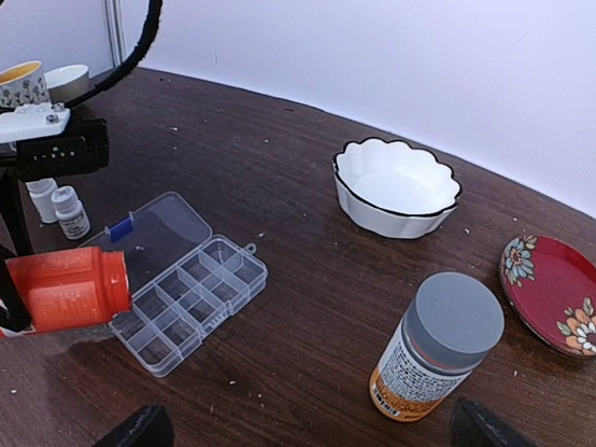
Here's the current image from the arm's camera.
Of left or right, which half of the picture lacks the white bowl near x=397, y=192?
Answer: left
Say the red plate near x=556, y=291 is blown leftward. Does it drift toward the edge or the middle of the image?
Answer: the middle
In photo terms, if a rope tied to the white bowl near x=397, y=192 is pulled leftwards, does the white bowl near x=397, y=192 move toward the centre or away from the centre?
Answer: toward the centre
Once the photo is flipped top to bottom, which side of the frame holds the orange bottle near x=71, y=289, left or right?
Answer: left
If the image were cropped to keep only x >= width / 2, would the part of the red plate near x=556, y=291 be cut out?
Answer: no
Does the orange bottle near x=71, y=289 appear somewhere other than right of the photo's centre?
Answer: yes
